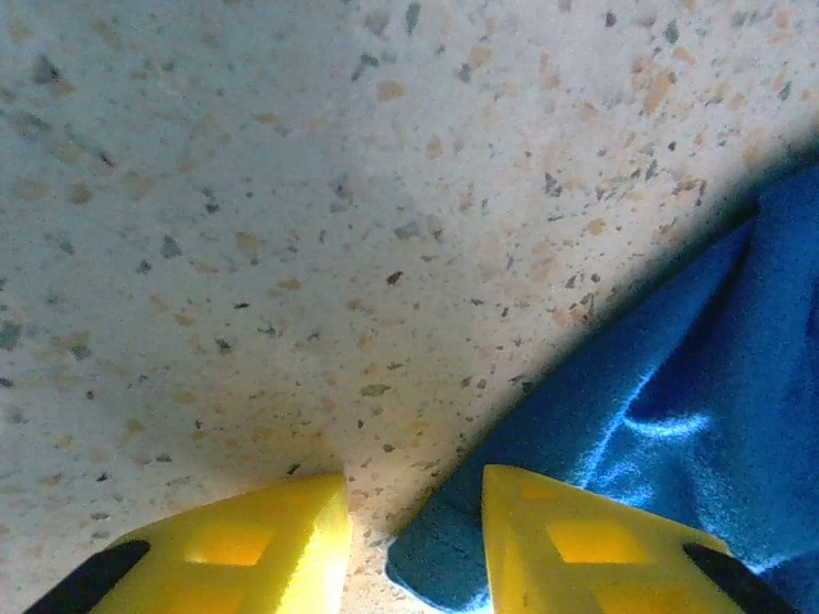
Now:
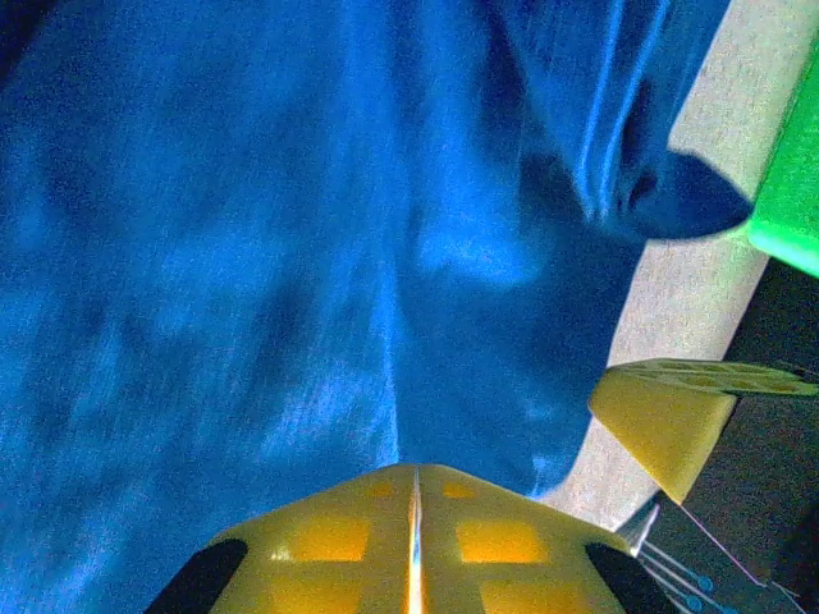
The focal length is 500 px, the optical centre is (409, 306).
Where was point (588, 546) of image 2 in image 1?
on the gripper
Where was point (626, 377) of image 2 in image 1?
moved
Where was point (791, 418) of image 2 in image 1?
out of view
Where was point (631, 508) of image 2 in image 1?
out of view
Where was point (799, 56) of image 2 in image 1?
out of view
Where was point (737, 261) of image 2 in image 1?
out of view
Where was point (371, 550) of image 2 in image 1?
on the gripper
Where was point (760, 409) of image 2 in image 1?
out of view
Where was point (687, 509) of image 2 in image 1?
moved
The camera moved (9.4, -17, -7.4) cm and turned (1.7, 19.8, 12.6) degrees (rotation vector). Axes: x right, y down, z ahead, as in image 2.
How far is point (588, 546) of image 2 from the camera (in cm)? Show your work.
In image 1: it moves with the camera, so can't triangulate
Estimated depth ≈ 6.2 cm
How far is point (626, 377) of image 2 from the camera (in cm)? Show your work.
In image 1: it moved, so can't triangulate
Estimated depth ≈ 16.0 cm
